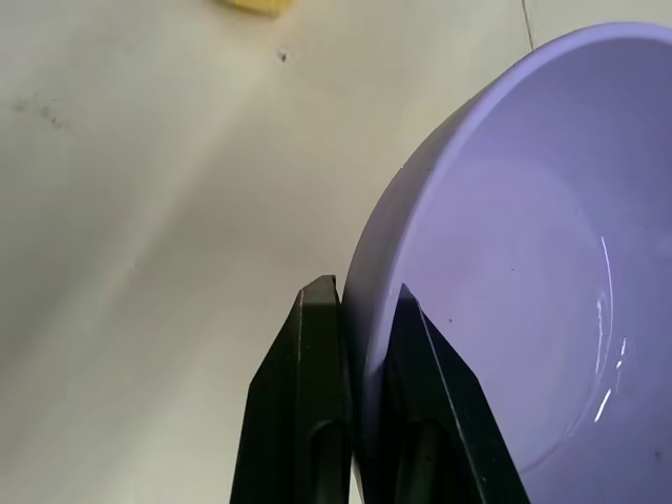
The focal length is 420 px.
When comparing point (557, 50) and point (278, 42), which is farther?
point (278, 42)

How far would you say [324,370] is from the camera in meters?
0.061

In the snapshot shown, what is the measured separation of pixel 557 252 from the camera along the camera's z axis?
0.136 m

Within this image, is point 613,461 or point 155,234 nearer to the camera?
point 613,461

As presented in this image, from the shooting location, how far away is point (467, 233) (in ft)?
0.385

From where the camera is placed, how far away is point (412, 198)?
6.4 centimetres

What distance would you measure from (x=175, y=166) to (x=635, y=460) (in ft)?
0.746

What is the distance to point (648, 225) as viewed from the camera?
0.140 metres

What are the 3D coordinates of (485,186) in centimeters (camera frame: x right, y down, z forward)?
(4.3, -1.8, 11.5)

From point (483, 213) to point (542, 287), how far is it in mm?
38

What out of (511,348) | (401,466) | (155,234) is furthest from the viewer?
(155,234)

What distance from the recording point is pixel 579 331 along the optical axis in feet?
0.469

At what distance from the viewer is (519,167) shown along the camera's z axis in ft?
0.391

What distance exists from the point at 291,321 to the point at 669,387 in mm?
146

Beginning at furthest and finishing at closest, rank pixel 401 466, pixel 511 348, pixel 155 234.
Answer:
1. pixel 155 234
2. pixel 511 348
3. pixel 401 466

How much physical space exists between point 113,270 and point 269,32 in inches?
6.51

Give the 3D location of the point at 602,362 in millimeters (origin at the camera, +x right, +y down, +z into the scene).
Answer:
(97, 40, 147)

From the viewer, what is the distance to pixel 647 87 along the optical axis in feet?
0.334

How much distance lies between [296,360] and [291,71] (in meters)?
0.225

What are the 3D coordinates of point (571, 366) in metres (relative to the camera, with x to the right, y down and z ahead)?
(0.083, 0.040, 0.142)

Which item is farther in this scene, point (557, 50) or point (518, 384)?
point (518, 384)

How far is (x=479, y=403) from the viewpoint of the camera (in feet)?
0.200
